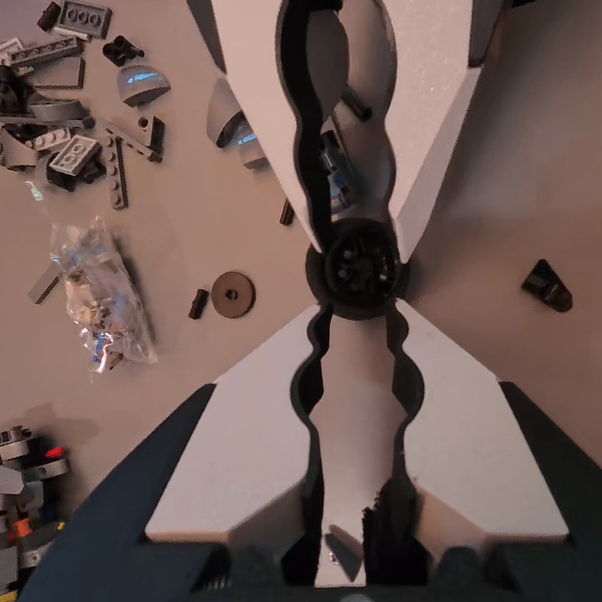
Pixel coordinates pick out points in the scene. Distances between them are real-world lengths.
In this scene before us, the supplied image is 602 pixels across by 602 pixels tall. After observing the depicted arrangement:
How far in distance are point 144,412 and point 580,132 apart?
253 millimetres

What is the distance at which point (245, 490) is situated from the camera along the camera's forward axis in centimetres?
6.8

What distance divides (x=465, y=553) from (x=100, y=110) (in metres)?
0.282

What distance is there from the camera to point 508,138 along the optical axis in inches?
6.76

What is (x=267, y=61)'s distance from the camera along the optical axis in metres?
0.122

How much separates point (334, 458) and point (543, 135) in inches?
6.88

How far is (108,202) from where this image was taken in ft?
0.821

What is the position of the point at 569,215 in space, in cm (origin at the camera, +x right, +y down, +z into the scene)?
(11.6, -3.6, 15.8)

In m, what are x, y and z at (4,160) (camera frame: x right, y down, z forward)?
(-0.171, -0.079, 0.277)

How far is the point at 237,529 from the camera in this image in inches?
2.42

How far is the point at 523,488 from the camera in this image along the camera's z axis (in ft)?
0.199

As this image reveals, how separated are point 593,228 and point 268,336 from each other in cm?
15.6

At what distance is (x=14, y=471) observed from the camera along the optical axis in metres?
0.214

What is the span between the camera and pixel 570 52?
6.52 inches

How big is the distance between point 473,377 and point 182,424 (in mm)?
66

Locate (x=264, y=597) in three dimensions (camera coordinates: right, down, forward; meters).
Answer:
(-0.004, 0.039, 0.048)

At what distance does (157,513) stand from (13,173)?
0.278 m

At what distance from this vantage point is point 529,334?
6.25 inches
